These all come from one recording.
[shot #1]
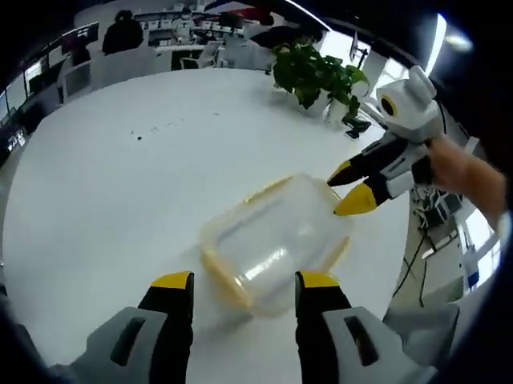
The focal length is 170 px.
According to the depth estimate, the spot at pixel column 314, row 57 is 0.409 m from the camera.
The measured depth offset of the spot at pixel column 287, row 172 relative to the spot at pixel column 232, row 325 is 0.181 m.
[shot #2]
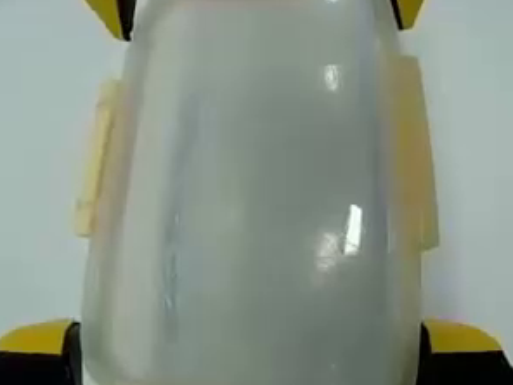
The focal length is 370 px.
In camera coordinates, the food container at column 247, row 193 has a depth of 0.137 m.
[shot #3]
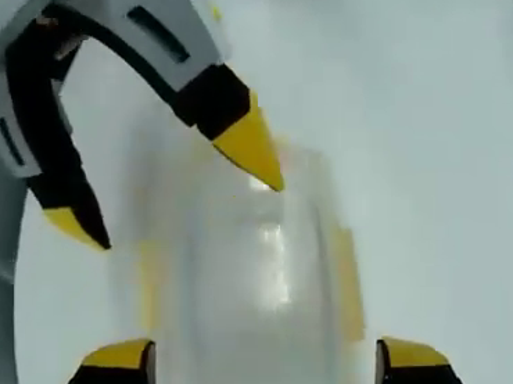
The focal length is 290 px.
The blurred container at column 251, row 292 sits 0.211 m from the camera.
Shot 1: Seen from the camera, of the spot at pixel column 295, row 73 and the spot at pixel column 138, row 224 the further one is the spot at pixel column 295, row 73.
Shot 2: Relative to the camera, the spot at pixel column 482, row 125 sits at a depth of 0.166 m.
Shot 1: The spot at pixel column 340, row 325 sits 0.046 m from the camera.
